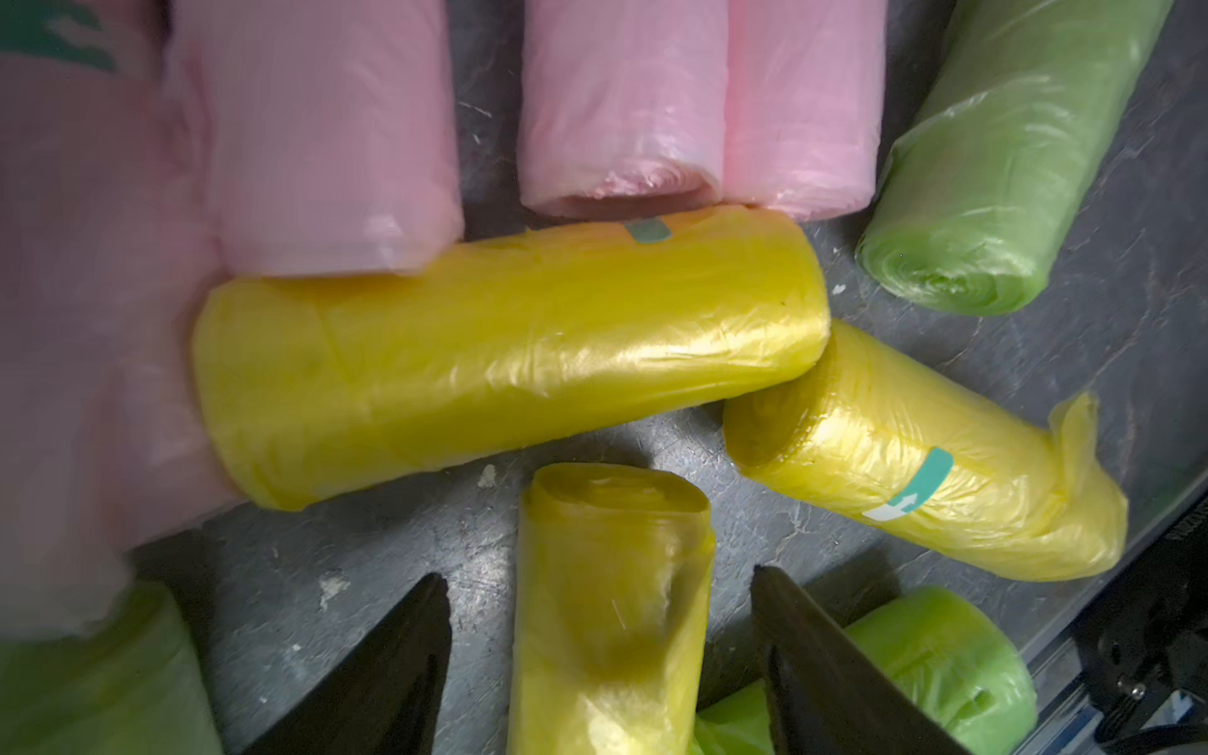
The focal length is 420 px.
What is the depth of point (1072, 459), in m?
0.134
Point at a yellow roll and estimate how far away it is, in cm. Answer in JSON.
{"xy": [849, 438], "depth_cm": 11.3}
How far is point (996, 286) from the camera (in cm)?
13.0
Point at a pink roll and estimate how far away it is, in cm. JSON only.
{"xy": [623, 119], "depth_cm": 8.8}
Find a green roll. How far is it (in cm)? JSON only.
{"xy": [991, 166], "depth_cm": 12.2}
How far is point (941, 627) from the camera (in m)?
0.148
